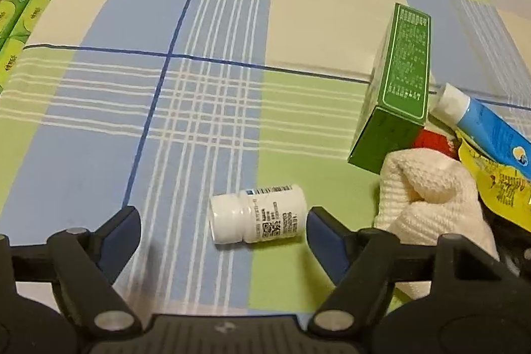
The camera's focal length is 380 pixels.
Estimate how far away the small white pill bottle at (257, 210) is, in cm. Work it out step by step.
Real size ≈ 2.5 cm
Endpoints: (255, 189), (261, 240)
Apparent size = √((261 − 255)² + (240 − 189)²) = 51 px
Depth = focal length × real size / apparent size = 380 × 2.5 / 51 = 18.6 cm
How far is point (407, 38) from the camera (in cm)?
21.6
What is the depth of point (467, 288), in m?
0.061
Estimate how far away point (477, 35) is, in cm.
32.1
